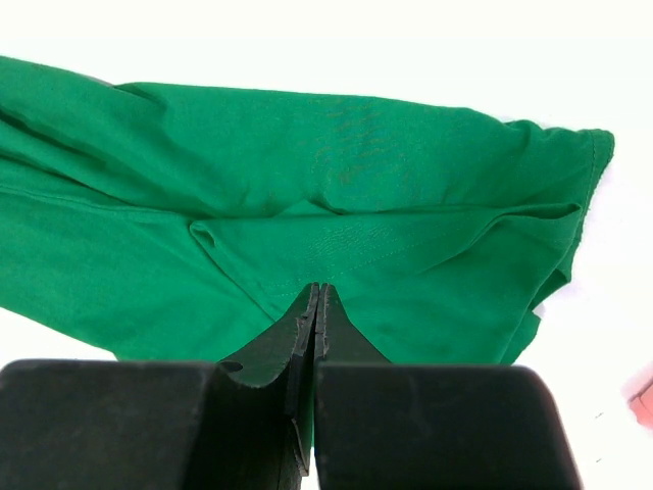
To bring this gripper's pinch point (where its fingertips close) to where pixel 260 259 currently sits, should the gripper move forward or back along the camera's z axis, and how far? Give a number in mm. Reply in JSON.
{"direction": "forward", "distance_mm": 56}

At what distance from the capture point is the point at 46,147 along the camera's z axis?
0.698ft

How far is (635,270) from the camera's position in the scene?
8.58 inches

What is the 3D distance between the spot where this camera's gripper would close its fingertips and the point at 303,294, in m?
0.020

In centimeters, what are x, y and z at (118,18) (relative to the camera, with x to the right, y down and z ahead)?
(-11.1, -11.5, 20.3)

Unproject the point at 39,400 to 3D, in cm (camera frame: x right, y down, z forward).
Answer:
(-2.4, 1.3, 3.2)

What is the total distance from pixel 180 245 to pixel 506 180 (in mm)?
172

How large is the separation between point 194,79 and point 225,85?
17 mm

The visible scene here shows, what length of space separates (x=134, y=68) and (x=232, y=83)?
2.10 inches

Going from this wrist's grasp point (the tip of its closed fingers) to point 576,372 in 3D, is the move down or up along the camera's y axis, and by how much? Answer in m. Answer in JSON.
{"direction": "down", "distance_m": 0.060}

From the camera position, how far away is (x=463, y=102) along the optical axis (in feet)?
0.659

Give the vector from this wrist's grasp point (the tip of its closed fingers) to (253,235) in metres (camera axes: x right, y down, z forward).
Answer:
(-0.036, -0.022, 0.055)

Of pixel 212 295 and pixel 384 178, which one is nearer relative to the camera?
pixel 384 178

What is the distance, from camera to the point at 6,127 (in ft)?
0.684

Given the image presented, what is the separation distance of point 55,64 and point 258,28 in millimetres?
114

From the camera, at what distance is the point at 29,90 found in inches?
8.07

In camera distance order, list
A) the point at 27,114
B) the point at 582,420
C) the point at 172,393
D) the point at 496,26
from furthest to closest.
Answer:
1. the point at 582,420
2. the point at 27,114
3. the point at 496,26
4. the point at 172,393

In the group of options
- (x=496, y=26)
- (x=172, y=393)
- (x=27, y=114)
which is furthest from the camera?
(x=27, y=114)

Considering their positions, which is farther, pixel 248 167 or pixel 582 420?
pixel 582 420

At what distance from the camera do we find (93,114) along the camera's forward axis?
0.205 metres

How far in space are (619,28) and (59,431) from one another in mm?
245

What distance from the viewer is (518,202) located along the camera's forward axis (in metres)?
0.195

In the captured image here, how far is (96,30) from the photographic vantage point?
20.6 cm

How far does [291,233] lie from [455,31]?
0.415ft

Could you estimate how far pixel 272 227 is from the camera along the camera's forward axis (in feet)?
0.673

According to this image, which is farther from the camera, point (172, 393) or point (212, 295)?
point (212, 295)

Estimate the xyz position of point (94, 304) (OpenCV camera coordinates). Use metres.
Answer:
(-0.147, 0.038, 0.243)
